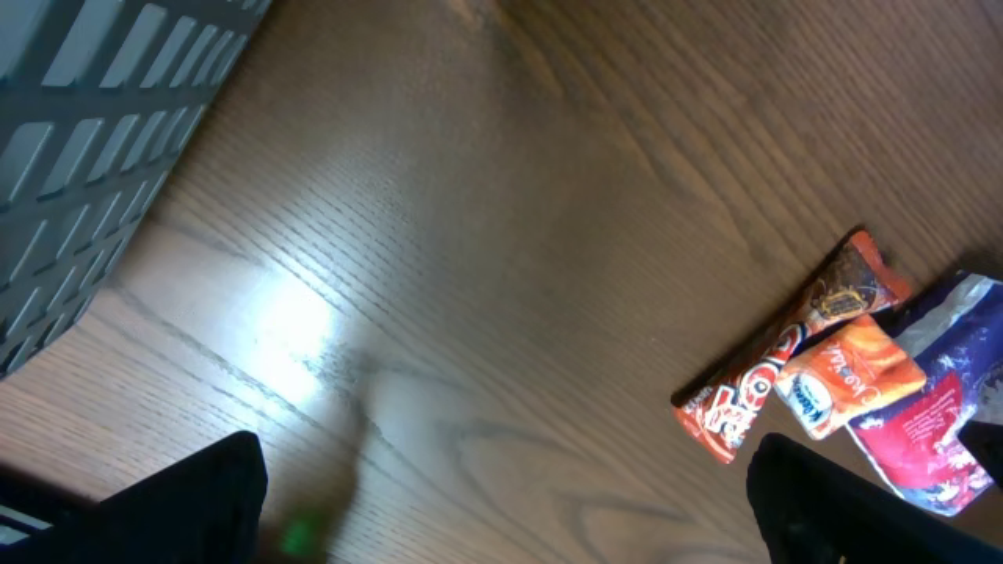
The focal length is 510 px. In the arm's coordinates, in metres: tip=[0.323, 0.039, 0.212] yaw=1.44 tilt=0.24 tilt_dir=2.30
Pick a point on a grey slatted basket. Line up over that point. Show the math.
Grey slatted basket: pixel (116, 65)
Where the gripper would land: (445, 237)
Gap right in the picture ≈ -0.093 m
Gap up in the picture ≈ 0.078 m
Picture right, in the arm's axes = (cos(yaw), sin(yaw)) = (cos(1.44), sin(1.44)) = (0.130, 0.991)
Picture up, in the arm's axes = (-sin(yaw), cos(yaw)) = (-0.991, 0.130)
Move = gap right × picture right + gap up × picture up = -0.093 × (0.130, 0.991) + 0.078 × (-0.991, 0.130) = (-0.089, -0.082) m
Goal = tip + move = (0.323, 0.039) + (-0.089, -0.082) = (0.234, -0.043) m
Distance to move = √((-0.089)² + (-0.082)²) = 0.121 m
Lined up before the move (within 0.02 m)? 0.121 ≥ 0.02, so no
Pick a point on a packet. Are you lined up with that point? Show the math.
Packet: pixel (854, 289)
Where the gripper would land: (445, 237)
Gap right in the picture ≈ 0.258 m
Gap up in the picture ≈ -0.032 m
Picture right, in the arm's axes = (cos(yaw), sin(yaw)) = (cos(1.44), sin(1.44)) = (0.130, 0.991)
Picture up, in the arm's axes = (-sin(yaw), cos(yaw)) = (-0.991, 0.130)
Move = gap right × picture right + gap up × picture up = 0.258 × (0.130, 0.991) + (-0.032) × (-0.991, 0.130) = (0.065, 0.252) m
Goal = tip + move = (0.323, 0.039) + (0.065, 0.252) = (0.388, 0.291) m
Distance to move = √(0.065² + 0.252²) = 0.260 m
Lined up (within 0.02 m)? 0.260 ≥ 0.02, so no
